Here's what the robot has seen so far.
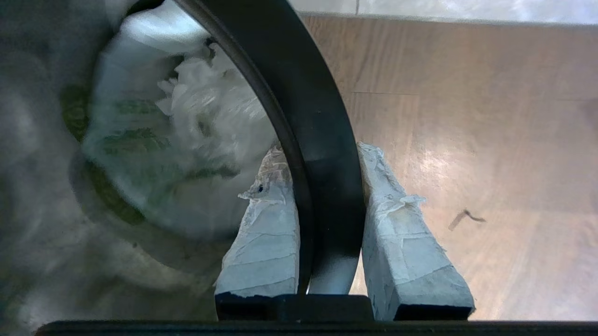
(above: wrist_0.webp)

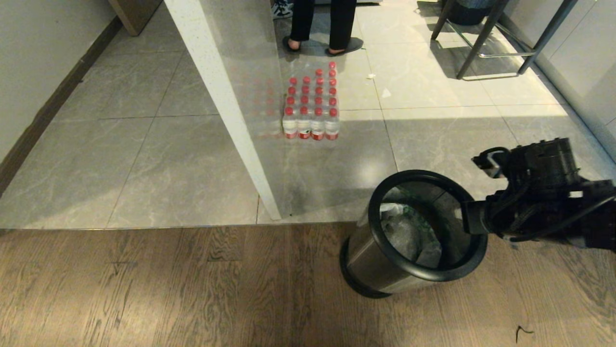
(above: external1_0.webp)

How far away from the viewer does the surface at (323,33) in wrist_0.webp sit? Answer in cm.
About 54.2 cm.
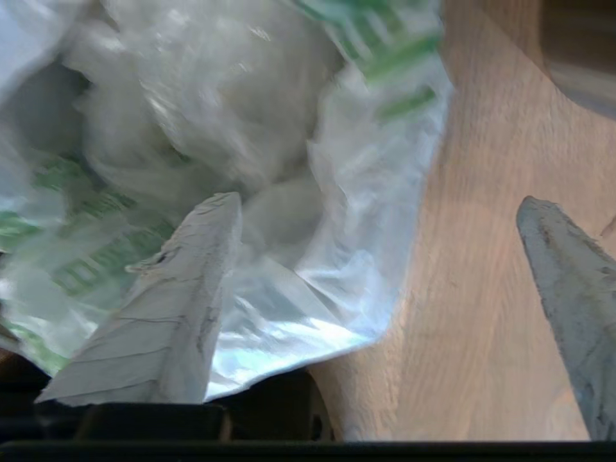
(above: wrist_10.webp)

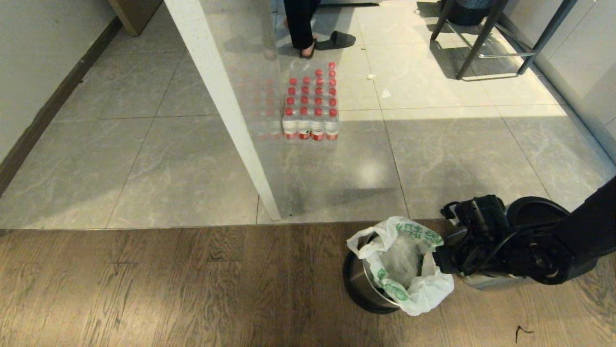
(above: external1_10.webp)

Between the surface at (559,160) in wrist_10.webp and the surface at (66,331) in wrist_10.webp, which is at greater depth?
The surface at (559,160) in wrist_10.webp.
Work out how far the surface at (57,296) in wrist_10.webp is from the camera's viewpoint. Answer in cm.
About 17.9 cm.
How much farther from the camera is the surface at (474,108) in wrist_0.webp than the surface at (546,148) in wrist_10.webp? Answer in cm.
14.6 cm.
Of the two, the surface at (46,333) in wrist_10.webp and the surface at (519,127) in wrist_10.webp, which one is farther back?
The surface at (519,127) in wrist_10.webp.
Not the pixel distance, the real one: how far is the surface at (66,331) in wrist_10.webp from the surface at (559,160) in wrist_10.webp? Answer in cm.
About 47.3 cm.
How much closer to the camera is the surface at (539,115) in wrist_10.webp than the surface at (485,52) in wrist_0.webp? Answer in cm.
13.7 cm.
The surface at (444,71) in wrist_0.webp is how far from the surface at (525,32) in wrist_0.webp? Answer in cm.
About 15.7 cm.
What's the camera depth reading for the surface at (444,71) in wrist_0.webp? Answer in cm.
About 55.9 cm.
